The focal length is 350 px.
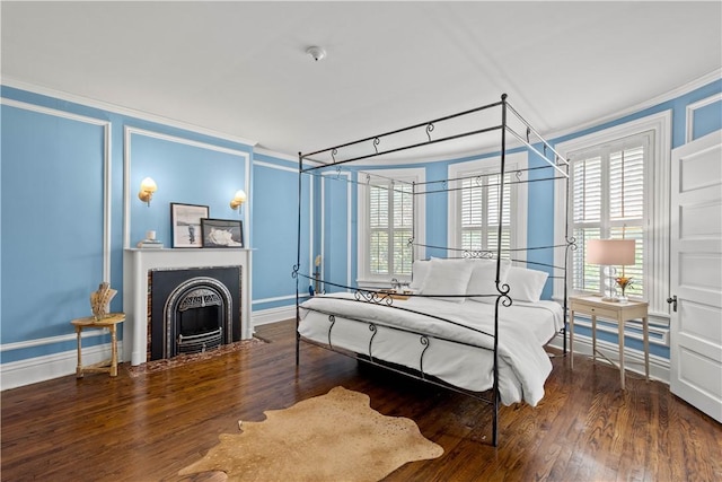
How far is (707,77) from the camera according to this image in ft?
9.54

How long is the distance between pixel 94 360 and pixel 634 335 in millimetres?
5517

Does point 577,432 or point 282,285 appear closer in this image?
point 577,432

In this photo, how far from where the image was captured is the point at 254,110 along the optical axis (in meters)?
3.75

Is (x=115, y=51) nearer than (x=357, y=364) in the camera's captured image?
Yes

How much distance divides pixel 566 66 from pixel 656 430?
2743 millimetres

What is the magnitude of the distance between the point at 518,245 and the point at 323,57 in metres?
3.60

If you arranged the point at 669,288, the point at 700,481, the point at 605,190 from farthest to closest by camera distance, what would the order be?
1. the point at 605,190
2. the point at 669,288
3. the point at 700,481

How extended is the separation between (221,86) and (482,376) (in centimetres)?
323

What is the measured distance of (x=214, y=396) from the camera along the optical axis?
9.58 feet

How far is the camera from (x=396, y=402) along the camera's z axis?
9.29ft

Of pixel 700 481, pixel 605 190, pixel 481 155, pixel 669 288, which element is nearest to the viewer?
pixel 700 481

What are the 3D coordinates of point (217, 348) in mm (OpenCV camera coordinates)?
(-1742, 1298, 4211)

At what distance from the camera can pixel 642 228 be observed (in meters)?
3.52

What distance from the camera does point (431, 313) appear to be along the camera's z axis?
298cm

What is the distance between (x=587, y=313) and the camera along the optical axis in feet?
11.3

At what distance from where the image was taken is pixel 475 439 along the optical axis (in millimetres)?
2303

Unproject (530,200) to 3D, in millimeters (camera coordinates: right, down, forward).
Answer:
(2288, -547, 4684)

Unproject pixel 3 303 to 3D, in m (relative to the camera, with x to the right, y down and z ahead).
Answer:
(-3.17, 0.55, 3.08)

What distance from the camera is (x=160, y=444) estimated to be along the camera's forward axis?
224 centimetres

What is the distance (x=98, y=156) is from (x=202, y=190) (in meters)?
1.10

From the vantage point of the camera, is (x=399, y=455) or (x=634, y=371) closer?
(x=399, y=455)

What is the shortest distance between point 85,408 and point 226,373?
1.10 m
